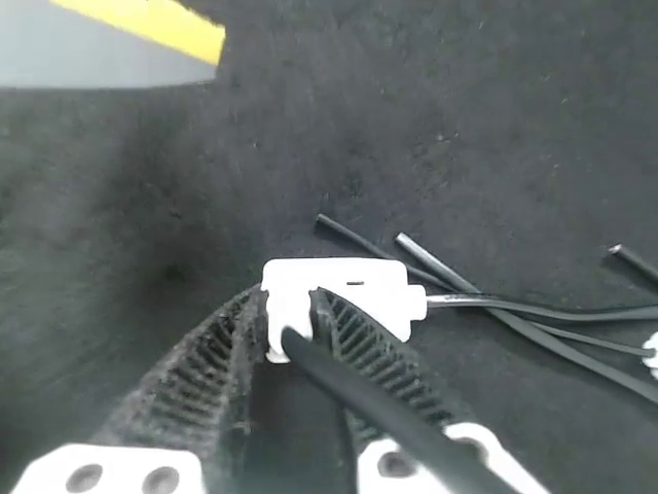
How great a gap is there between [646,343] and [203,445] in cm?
16.9

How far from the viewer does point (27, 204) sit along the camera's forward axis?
170mm

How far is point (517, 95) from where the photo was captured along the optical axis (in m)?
0.200

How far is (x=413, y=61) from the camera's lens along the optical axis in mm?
198

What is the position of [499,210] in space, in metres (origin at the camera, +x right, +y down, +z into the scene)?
(0.071, -0.012, 0.189)

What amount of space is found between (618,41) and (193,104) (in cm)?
19.0

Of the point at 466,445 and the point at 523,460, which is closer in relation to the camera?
the point at 466,445

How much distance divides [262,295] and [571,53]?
0.582 feet

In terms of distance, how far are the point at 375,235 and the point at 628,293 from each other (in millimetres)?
105

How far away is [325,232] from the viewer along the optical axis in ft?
0.592

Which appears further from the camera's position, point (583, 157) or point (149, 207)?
point (583, 157)

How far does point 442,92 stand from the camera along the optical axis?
0.197 meters

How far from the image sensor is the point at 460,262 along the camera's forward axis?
18.3 cm

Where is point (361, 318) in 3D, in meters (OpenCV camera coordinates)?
(0.009, 0.019, 0.116)

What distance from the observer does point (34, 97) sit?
17.9 centimetres

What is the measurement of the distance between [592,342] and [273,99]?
15.7cm

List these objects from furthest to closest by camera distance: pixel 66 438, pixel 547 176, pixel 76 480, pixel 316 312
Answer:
pixel 547 176
pixel 66 438
pixel 316 312
pixel 76 480

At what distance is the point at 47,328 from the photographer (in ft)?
0.538

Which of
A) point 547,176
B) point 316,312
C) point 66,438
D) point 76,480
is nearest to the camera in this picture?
point 76,480

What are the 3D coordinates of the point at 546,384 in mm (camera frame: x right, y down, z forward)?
(85, 55, 178)

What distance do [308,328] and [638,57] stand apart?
200 millimetres

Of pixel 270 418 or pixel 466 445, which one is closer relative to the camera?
pixel 466 445

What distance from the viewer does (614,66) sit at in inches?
8.19
